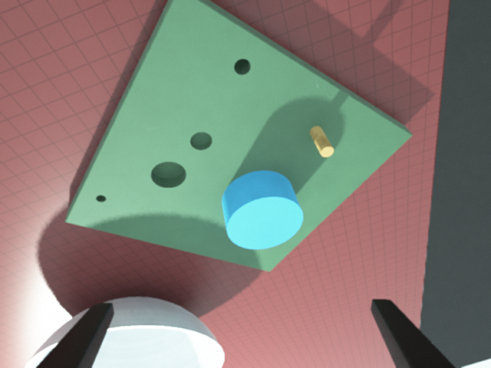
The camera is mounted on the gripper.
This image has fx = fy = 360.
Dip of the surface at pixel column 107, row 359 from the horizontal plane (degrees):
44 degrees
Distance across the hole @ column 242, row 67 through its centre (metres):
0.008m
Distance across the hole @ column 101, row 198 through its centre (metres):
0.006m
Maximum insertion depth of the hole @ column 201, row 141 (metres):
0.005m
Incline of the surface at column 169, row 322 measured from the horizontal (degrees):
69 degrees
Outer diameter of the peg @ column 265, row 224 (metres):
0.049m
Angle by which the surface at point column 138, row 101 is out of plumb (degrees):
90 degrees
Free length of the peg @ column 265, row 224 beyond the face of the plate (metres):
0.024m
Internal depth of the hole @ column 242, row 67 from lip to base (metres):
0.009m
